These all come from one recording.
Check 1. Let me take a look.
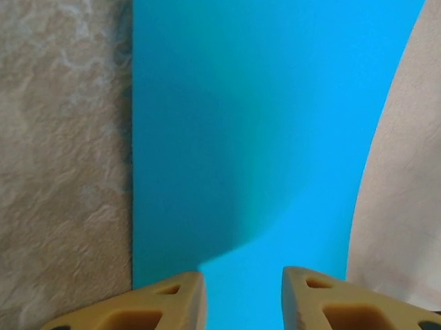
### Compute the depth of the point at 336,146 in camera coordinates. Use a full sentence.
The depth of the point at 336,146 is 11.6 cm.

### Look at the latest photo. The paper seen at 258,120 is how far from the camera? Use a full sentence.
The estimated depth of the paper seen at 258,120 from the camera is 8.8 cm.

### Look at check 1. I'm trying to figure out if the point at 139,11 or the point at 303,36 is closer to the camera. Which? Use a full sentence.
Comparing the point at 139,11 with the point at 303,36, the nearer to the camera is the point at 139,11.

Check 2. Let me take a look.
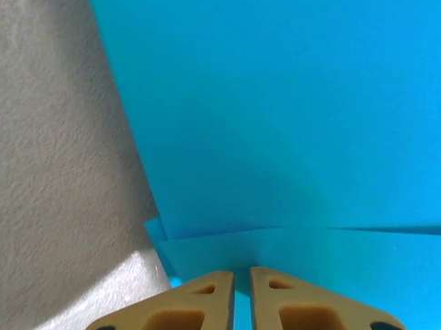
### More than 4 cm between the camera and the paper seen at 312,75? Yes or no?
yes

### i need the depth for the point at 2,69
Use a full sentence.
In this image, the depth of the point at 2,69 is roughly 7.4 cm.

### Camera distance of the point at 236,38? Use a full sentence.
The point at 236,38 has a depth from the camera of 7.9 cm.

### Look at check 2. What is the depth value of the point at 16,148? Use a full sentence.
The camera is separated from the point at 16,148 by 7.9 cm.

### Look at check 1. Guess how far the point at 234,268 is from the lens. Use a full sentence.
Measured from the camera, the point at 234,268 is 10.2 cm away.

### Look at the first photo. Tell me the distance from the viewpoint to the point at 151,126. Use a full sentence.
The photo places the point at 151,126 at a depth of 7.0 cm.

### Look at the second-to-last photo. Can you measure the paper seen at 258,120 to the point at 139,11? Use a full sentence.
The distance from the paper seen at 258,120 to the point at 139,11 is 3.9 cm.

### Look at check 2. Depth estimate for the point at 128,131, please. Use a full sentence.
Relative to the camera, the point at 128,131 sits at a depth of 9.4 cm.

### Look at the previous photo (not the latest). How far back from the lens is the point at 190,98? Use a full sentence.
The camera is separated from the point at 190,98 by 7.3 cm.

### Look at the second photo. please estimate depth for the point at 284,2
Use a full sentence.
The estimated depth of the point at 284,2 from the camera is 7.7 cm.

